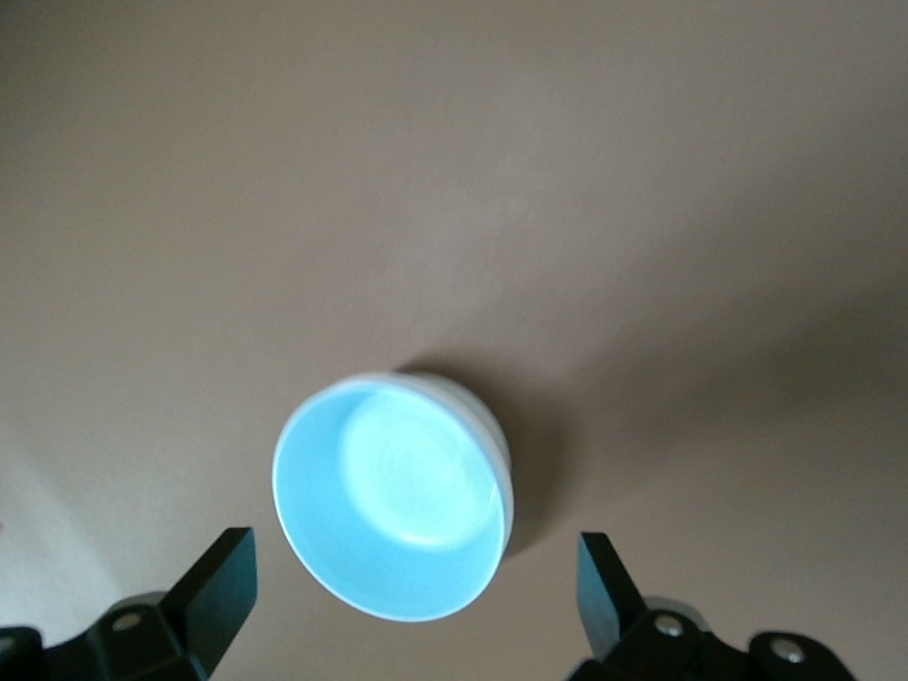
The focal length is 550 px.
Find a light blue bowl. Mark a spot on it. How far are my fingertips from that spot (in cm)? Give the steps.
Where the fingertips would meet: pixel (421, 542), depth ≈ 16.4 cm
Light blue bowl: pixel (395, 497), depth ≈ 30.7 cm
Ahead = object depth − fingertip depth = 30.7 − 16.4 = 14.3 cm
Right of the fingertips ≈ -2.4 cm
Down from the fingertips ≈ 2.7 cm
Total distance = √(ahead² + right² + down²) = √(14.3² + (-2.4)² + 2.7²) = 14.7 cm
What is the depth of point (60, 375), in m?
0.398
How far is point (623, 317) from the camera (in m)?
0.268
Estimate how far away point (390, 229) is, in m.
0.297
